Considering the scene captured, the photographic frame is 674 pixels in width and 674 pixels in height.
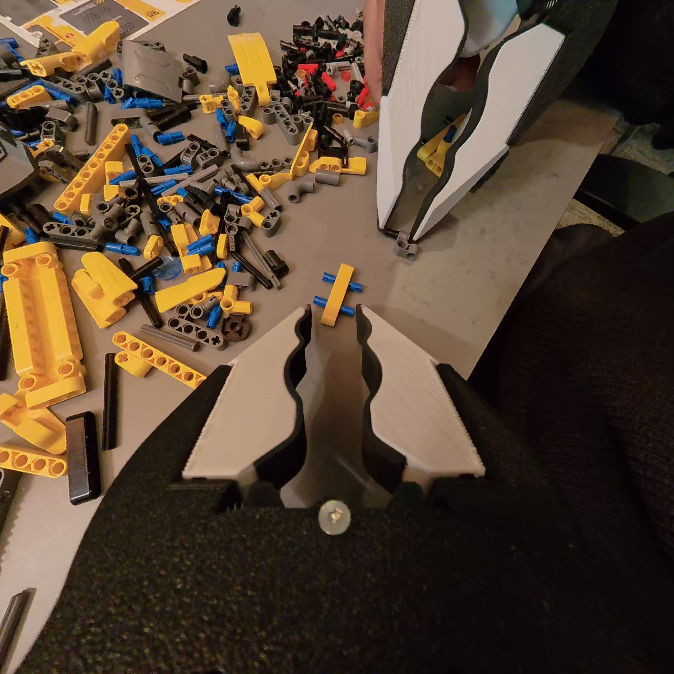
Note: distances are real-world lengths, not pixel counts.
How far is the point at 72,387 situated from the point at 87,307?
44 millimetres

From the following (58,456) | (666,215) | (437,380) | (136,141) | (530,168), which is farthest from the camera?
(666,215)

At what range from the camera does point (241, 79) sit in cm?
20.5

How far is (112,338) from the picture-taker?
0.143 meters

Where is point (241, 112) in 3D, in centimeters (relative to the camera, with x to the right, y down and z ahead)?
(-6.7, -15.6, 19.7)

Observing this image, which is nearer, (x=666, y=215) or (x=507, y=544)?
(x=507, y=544)

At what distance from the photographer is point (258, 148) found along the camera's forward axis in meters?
0.197

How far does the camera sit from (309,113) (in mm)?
200

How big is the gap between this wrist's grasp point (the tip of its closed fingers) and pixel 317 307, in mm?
19

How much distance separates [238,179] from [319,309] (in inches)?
3.89

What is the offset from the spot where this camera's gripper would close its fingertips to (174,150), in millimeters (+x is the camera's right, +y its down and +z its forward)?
(-109, -111, 37)

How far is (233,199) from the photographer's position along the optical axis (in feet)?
0.588

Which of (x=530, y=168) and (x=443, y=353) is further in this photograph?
(x=530, y=168)

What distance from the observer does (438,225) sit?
0.191 m

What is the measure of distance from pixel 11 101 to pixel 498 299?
0.335 meters

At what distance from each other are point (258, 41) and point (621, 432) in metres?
0.345

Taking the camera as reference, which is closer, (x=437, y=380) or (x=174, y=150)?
(x=437, y=380)

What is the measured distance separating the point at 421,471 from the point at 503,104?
0.171 m

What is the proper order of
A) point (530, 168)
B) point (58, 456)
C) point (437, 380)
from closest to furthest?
point (437, 380) < point (58, 456) < point (530, 168)

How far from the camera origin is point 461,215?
19.6cm

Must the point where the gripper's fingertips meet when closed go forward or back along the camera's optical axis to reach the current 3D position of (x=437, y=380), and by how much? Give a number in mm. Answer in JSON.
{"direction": "back", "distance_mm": 64}

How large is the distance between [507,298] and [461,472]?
0.152 meters

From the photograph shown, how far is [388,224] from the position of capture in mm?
189

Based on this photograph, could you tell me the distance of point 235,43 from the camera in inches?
8.01

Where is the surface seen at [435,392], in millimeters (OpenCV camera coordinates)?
(29, 17, 84)

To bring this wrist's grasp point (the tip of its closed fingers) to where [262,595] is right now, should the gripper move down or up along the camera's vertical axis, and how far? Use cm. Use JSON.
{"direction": "down", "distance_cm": 5.3}

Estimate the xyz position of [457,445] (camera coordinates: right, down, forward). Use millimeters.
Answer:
(29, 27, 69)
